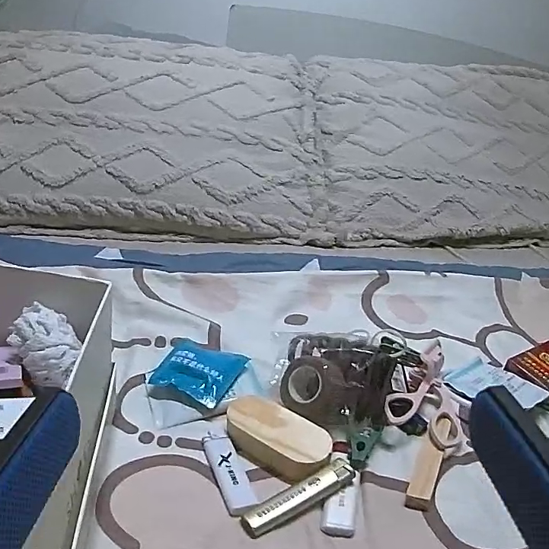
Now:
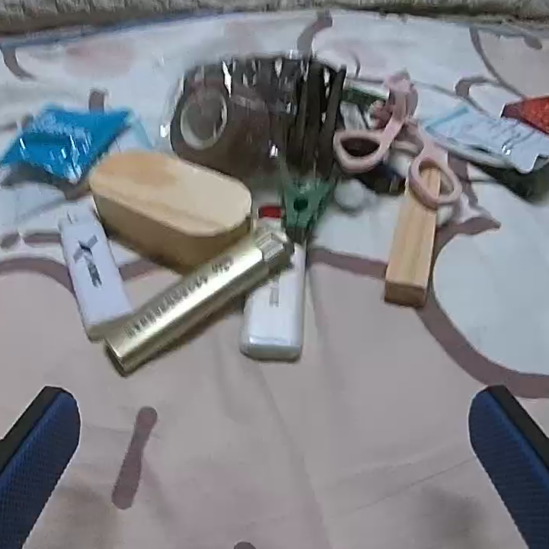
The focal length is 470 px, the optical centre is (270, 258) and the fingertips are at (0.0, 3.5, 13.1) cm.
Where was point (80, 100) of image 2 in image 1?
[200, 330]
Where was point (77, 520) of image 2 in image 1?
out of view
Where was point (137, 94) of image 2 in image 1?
[243, 333]
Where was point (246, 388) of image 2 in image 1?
out of view
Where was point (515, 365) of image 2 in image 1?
[478, 545]
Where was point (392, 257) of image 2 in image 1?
[412, 479]
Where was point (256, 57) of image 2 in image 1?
[341, 344]
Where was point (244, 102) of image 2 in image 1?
[333, 380]
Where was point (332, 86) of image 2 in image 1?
[388, 371]
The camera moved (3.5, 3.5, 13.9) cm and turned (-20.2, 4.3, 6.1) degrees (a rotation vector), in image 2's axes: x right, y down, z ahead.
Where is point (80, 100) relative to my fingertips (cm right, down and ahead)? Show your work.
Same point in image 1: (200, 330)
Lens distortion: too large to triangulate
Estimated depth ≈ 30.5 cm
Right of the camera ≈ -13.7 cm
Down from the camera ≈ -11.3 cm
Offset = (right, down, depth) - fingertips = (-13.7, -11.3, 30.5) - (0.0, 3.5, 13.1) = (-13.7, -14.8, 17.4) cm
Between the fingers? no
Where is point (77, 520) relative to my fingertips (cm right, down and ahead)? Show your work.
Same point in image 1: out of view, so can't triangulate
Estimated depth ≈ 11.6 cm
Right of the camera ≈ -5.8 cm
Down from the camera ≈ 7.9 cm
Offset = (right, down, depth) - fingertips = (-5.8, 7.9, 11.6) - (0.0, 3.5, 13.1) = (-5.8, 4.4, -1.5) cm
Between the fingers? no
